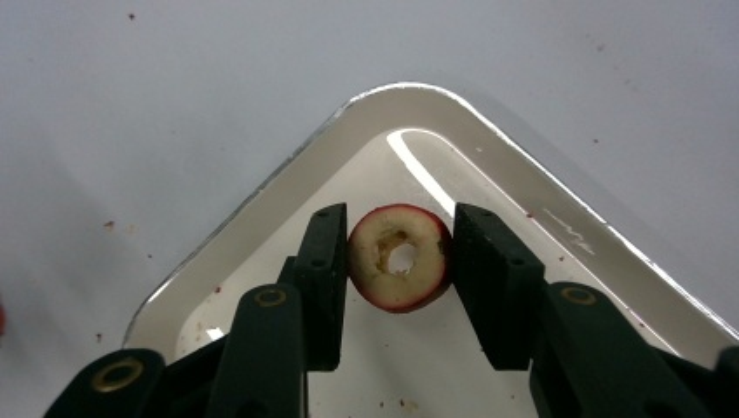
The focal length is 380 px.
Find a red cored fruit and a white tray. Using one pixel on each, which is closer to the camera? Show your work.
Red cored fruit: pixel (401, 276), depth: about 8.9 cm
White tray: pixel (406, 147), depth: about 13.5 cm
Depths: 8.9 < 13.5
Closer: red cored fruit
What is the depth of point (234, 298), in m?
0.141
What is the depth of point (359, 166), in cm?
13.8
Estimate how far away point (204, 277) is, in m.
0.138
